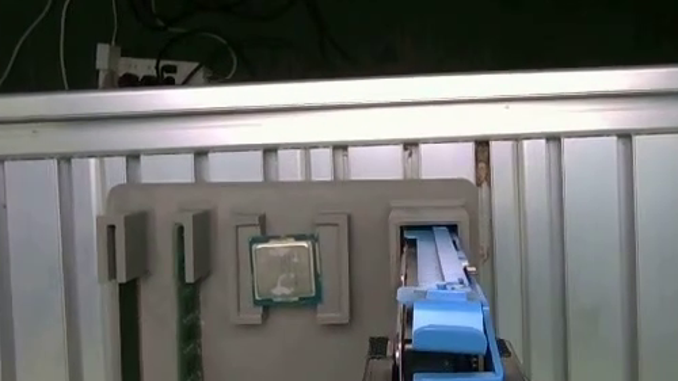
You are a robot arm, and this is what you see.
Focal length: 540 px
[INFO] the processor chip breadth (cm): 4
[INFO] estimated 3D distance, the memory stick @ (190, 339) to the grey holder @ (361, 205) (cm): 11
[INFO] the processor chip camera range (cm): 28
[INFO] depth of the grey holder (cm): 29
